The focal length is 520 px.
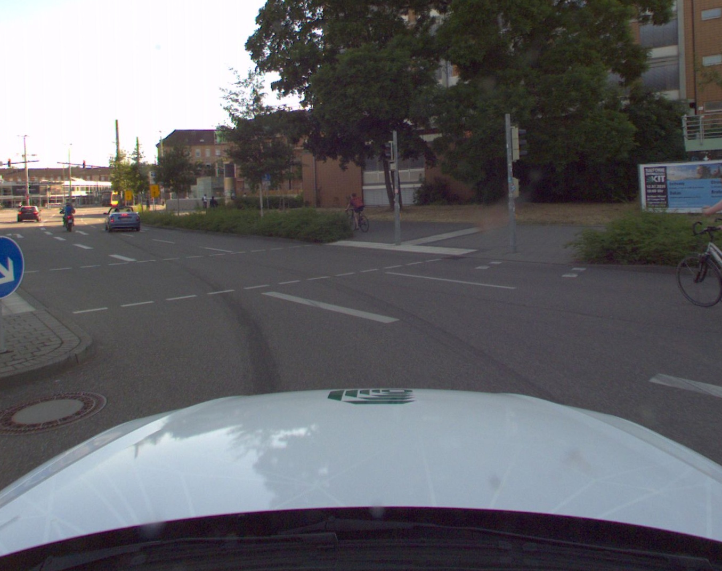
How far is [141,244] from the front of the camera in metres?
19.9

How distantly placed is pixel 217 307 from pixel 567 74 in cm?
1820

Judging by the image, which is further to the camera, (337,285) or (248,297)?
(337,285)

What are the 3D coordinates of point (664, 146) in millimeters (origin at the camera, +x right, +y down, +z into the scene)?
(14922, -6657, 24518)

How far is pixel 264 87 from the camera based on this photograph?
21640 mm

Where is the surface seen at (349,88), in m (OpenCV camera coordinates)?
(-0.49, -8.06, 20.51)

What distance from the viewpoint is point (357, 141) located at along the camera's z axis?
1057 inches

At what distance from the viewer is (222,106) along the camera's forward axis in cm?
2101

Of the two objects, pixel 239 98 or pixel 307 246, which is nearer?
pixel 307 246

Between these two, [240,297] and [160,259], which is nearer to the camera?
[240,297]

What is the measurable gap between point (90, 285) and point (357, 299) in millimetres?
5606

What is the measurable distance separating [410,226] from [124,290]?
13426 mm

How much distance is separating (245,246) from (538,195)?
67.1 ft

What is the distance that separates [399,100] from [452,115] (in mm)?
2299

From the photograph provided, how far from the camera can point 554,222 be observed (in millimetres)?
18630

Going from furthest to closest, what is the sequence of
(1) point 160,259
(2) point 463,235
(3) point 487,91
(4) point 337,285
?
(3) point 487,91
(2) point 463,235
(1) point 160,259
(4) point 337,285

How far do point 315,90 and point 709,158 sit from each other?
15.2m

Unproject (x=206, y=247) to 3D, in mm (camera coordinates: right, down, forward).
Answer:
(-5328, -1324, 17891)

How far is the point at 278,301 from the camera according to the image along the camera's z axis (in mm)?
7925

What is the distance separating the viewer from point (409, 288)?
29.4 feet

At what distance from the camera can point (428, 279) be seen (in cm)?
972

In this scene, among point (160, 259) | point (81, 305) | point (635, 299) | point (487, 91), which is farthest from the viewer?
point (487, 91)

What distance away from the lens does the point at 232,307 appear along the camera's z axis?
302 inches
